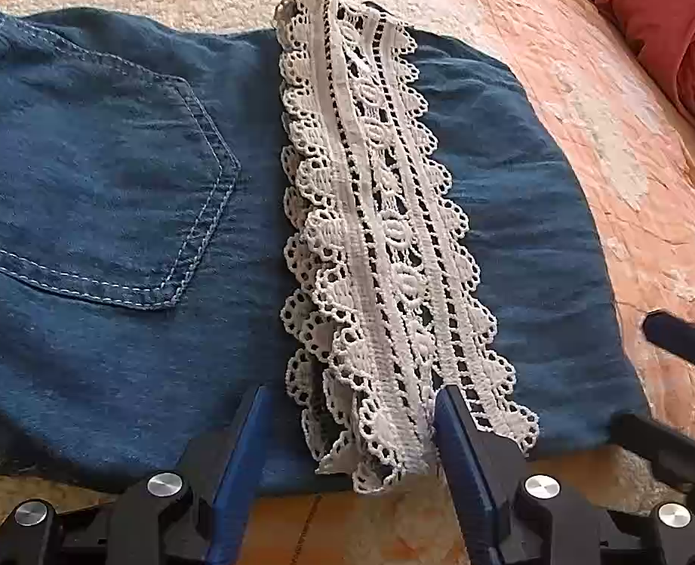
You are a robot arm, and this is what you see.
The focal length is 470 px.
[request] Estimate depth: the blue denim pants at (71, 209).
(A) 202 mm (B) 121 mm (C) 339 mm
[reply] B
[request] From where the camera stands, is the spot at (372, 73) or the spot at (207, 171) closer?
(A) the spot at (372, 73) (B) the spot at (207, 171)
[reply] B
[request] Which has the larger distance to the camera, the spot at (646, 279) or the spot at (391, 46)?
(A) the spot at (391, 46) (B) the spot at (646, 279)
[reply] B
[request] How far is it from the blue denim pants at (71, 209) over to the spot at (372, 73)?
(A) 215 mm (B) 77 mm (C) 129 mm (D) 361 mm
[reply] C
